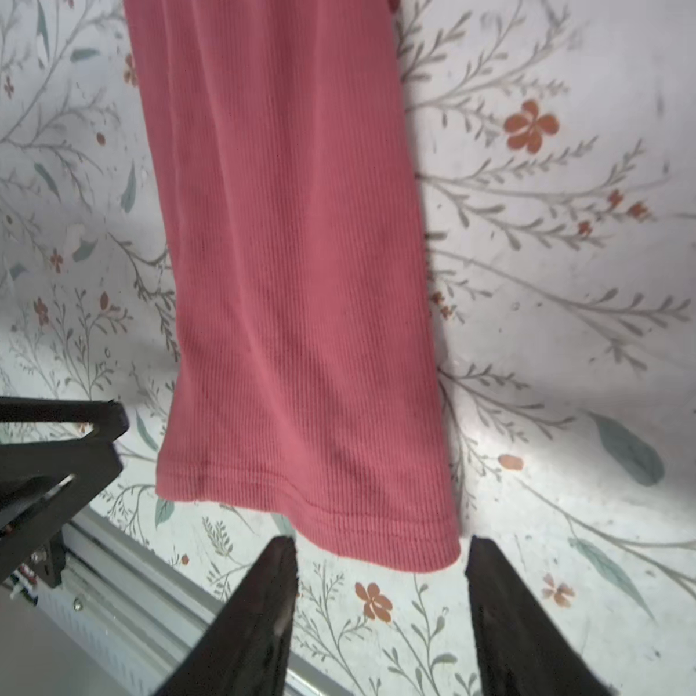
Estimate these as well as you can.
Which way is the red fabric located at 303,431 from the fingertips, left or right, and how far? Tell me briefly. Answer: About 2.9 centimeters left, I think.
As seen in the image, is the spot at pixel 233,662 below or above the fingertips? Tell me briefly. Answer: In the image, the spot at pixel 233,662 is below the fingertips.
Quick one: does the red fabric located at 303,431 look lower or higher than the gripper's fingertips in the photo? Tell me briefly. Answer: In the photo, the red fabric located at 303,431 appears higher than the gripper's fingertips.
